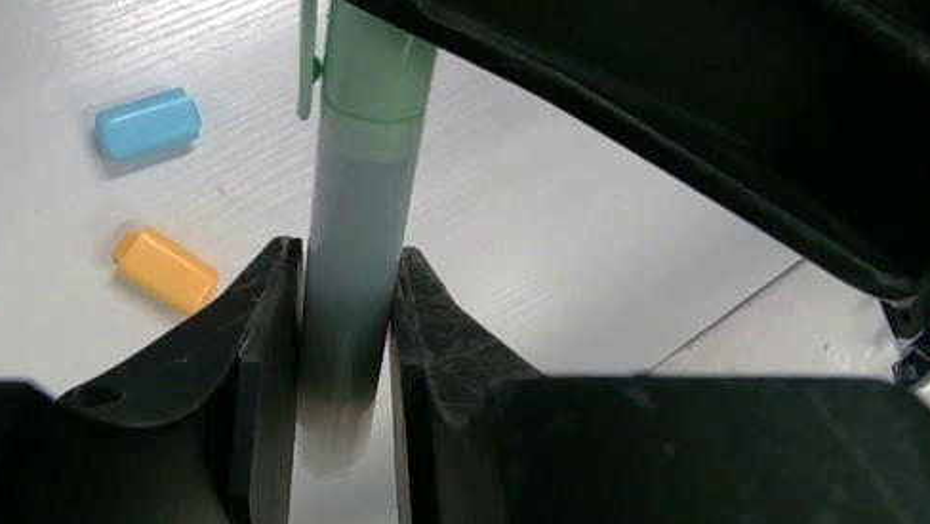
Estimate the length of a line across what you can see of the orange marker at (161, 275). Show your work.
Actual size ≈ 2.3 cm
Opposite edges: (151, 292), (181, 246)
Size in the image = √((181 - 151)² + (292 - 246)²) = 55 px
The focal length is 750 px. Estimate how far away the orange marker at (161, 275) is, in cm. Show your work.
Distance from the camera = focal length · actual size / size in the image = 750 · 2.3 / 55 = 31.4 cm
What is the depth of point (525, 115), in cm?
39.6
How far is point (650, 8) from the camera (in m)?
0.079
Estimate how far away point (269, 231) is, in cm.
34.5
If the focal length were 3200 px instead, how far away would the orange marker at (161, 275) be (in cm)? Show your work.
Distance from the camera = focal length · actual size / size in the image = 3200 · 2.3 / 55 = 133.8 cm
